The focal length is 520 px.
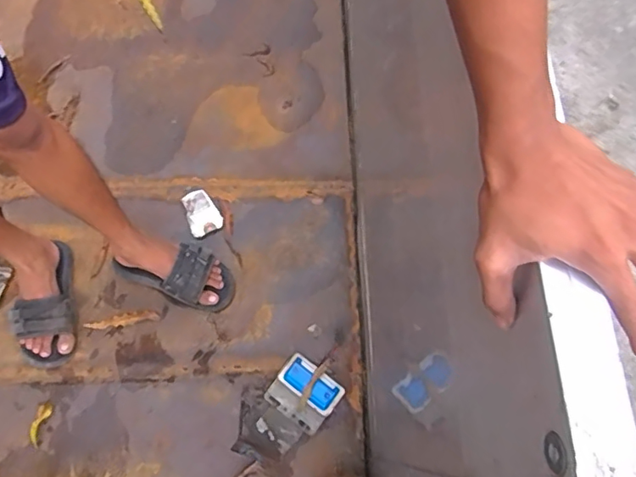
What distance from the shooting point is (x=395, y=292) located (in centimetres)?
107.6

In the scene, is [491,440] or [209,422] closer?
[491,440]

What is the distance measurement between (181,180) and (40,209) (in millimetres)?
301

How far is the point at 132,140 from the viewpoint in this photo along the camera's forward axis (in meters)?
1.200

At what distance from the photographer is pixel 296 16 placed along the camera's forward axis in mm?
1322

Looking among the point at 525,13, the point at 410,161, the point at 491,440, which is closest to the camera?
the point at 525,13

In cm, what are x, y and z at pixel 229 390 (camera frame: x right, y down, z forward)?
(-17.2, 29.5, 101.3)

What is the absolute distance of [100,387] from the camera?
1.013 metres

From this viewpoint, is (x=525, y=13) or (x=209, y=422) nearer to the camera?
(x=525, y=13)

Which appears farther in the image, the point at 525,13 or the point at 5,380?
the point at 5,380

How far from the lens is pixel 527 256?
1.039ft

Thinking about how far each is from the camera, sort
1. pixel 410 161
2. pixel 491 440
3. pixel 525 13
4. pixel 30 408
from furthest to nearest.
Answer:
pixel 410 161 > pixel 30 408 > pixel 491 440 > pixel 525 13

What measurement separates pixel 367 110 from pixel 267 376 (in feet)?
2.127

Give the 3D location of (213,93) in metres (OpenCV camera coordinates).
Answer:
(-0.249, -0.344, 1.240)

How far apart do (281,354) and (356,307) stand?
0.587ft

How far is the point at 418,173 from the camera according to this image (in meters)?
1.160

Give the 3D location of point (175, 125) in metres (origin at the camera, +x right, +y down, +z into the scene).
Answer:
(-0.328, -0.260, 1.206)

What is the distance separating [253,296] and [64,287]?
37.7 centimetres

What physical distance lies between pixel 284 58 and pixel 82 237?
631 mm

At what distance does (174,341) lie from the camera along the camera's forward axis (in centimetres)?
105.0

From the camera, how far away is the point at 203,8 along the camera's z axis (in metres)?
1.328

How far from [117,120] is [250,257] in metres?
0.462

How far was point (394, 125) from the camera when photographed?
3.974ft
